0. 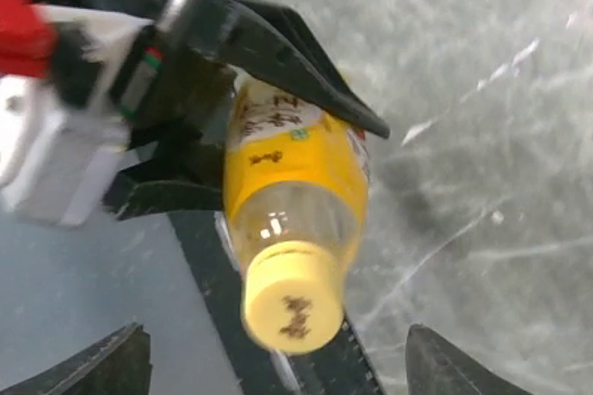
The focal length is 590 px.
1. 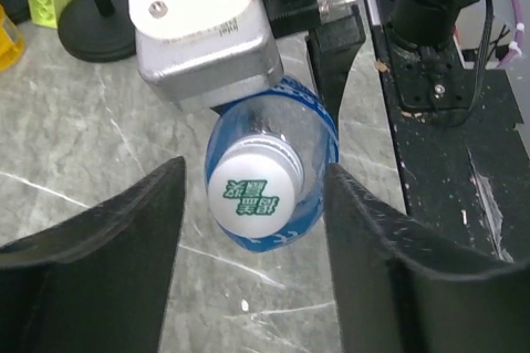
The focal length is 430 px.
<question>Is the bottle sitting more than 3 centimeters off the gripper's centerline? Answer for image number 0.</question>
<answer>Nope.</answer>
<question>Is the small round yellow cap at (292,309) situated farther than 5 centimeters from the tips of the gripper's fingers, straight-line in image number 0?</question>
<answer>Nope.</answer>
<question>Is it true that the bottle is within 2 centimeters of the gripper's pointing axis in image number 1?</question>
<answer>Yep.</answer>
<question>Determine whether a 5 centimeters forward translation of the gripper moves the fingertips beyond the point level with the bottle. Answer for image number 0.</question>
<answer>Nope.</answer>
